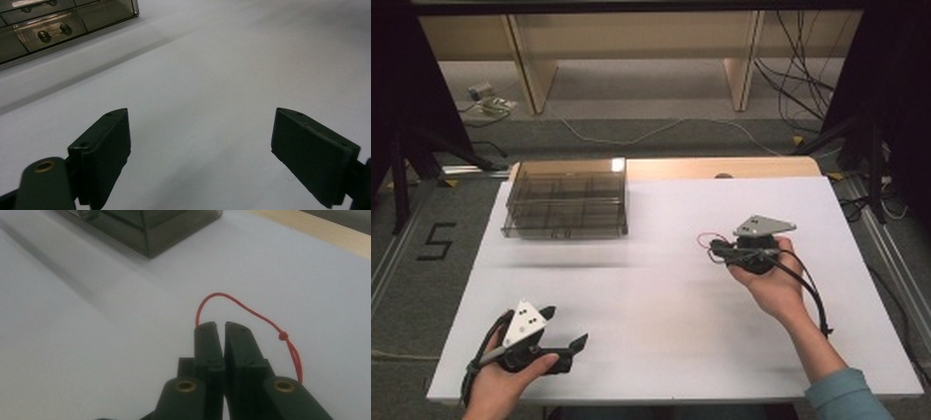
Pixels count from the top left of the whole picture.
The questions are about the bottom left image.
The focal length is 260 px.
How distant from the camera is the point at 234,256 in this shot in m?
0.30

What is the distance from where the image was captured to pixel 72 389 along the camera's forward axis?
196mm

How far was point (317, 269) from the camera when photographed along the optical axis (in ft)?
0.92

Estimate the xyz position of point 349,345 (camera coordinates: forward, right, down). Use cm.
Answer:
(21.3, 13.9, 2.5)

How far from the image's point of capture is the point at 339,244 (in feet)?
1.13

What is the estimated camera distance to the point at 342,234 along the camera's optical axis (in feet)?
1.19

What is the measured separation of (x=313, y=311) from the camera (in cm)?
23.9

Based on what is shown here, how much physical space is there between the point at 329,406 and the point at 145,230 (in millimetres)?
228

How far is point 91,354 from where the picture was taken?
21.6 centimetres

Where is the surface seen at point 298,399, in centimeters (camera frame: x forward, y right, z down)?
(6.2, 2.8, 2.1)

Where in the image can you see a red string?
(283, 336)

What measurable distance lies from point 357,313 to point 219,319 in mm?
130

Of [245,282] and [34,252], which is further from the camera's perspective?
[34,252]

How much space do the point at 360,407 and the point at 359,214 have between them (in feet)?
6.48

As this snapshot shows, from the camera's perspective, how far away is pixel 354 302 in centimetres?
24.4

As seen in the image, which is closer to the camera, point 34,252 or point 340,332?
point 340,332

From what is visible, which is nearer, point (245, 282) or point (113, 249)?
point (245, 282)

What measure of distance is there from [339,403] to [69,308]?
243 millimetres
